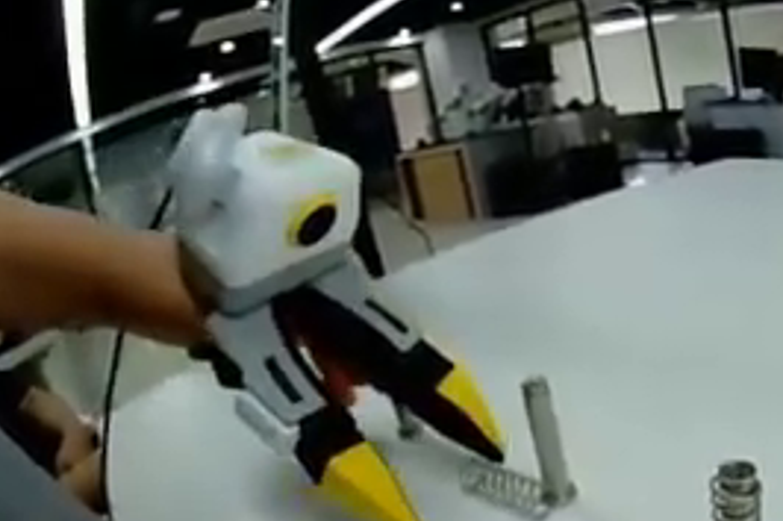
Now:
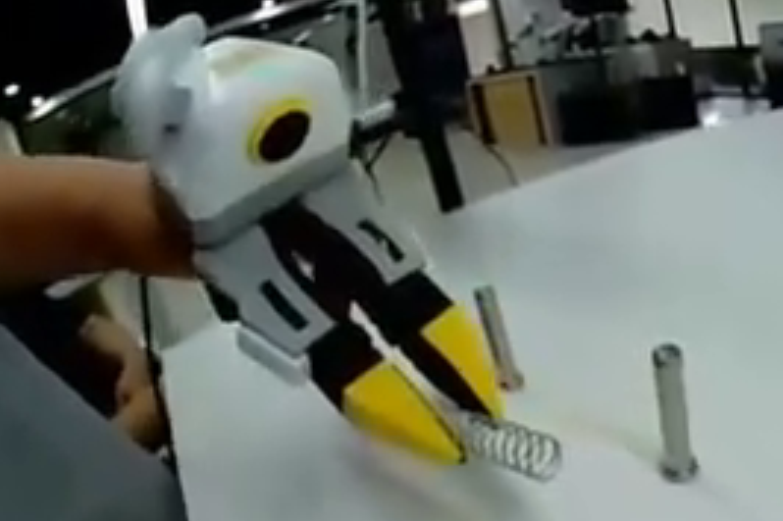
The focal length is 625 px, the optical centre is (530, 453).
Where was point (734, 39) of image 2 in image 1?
[658, 104]
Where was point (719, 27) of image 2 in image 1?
[644, 93]
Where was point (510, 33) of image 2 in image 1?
[440, 107]
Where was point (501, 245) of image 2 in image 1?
[420, 313]
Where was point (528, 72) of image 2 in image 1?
[456, 145]
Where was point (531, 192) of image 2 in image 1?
[450, 260]
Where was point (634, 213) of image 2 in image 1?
[546, 276]
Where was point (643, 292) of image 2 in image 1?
[549, 348]
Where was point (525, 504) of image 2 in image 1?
out of view
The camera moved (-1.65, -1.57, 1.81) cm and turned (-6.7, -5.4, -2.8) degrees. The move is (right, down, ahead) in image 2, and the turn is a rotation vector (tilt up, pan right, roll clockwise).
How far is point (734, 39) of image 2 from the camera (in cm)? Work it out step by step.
Same point in image 1: (658, 104)
Lens distortion: too large to triangulate
Depth ~ 414.5 cm
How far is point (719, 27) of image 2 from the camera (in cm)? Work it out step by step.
Same point in image 1: (644, 93)
Lens distortion: too large to triangulate
Depth ~ 416.8 cm
